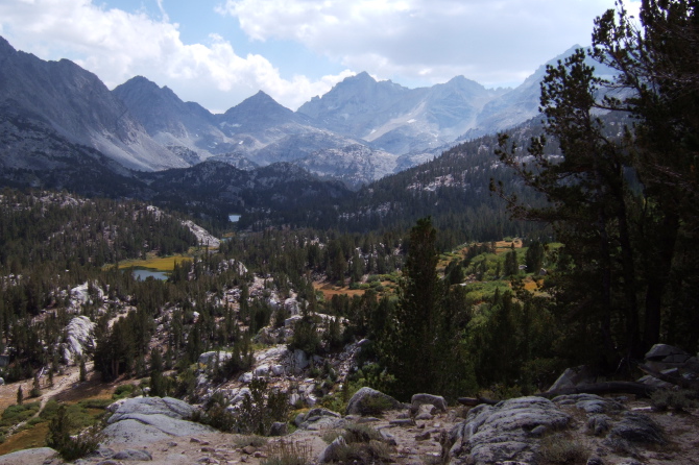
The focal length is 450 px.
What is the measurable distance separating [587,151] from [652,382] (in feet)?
27.4

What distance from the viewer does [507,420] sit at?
10.1 meters

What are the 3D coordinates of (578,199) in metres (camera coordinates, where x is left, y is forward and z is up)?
(-9.07, 17.87, 1.31)

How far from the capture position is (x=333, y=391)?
148ft

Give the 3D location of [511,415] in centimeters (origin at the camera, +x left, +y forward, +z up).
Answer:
(-373, 1043, -422)

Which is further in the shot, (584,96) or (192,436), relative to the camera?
(584,96)

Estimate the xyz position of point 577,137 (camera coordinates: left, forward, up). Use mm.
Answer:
(-8900, 17579, 3735)

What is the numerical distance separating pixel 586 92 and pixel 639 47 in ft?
6.96

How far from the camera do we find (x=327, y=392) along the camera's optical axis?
45349 mm

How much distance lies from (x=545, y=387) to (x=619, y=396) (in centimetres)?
784

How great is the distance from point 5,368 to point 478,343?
77.9 m

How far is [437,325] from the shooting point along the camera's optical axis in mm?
23133

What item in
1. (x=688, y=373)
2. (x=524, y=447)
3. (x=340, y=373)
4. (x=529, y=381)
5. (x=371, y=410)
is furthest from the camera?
(x=340, y=373)

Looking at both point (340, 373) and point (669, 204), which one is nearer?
point (669, 204)

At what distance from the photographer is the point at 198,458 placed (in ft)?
38.9

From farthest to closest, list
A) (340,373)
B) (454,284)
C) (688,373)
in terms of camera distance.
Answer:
(454,284) → (340,373) → (688,373)

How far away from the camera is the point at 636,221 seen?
59.0ft

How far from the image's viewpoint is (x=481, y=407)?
12587mm

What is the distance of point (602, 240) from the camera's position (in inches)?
678

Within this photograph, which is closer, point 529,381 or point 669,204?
point 669,204

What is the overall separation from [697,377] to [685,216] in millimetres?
4736

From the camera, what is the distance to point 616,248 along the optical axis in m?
19.1

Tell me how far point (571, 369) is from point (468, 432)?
10363mm
